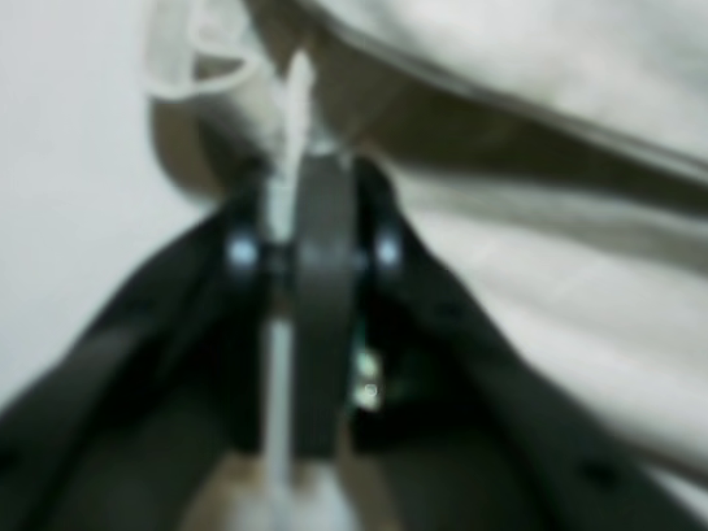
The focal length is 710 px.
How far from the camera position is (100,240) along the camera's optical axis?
12.9 cm

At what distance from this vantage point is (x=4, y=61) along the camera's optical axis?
12.5cm

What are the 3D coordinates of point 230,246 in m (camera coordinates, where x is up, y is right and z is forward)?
(0.003, -0.017, 0.098)

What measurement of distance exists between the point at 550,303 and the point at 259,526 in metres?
0.068

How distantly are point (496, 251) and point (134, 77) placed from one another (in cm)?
7.0

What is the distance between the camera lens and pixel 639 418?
0.118 metres

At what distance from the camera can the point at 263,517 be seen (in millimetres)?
134

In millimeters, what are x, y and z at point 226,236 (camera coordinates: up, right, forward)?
(4, -18, 99)

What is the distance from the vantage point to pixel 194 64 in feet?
0.366

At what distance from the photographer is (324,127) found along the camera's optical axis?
11.6 centimetres

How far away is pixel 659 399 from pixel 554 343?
0.73 inches

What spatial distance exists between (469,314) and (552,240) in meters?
0.038

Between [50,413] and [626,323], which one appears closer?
[50,413]

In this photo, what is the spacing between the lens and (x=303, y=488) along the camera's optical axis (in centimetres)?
13.2

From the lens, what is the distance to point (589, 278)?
0.391 ft

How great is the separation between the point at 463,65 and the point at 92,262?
0.249 feet

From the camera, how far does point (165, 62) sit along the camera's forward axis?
0.379 feet

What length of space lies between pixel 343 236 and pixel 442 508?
0.037 m

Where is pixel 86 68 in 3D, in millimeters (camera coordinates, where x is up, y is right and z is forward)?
(36, -49, 124)

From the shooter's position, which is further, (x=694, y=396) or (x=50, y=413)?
(x=694, y=396)
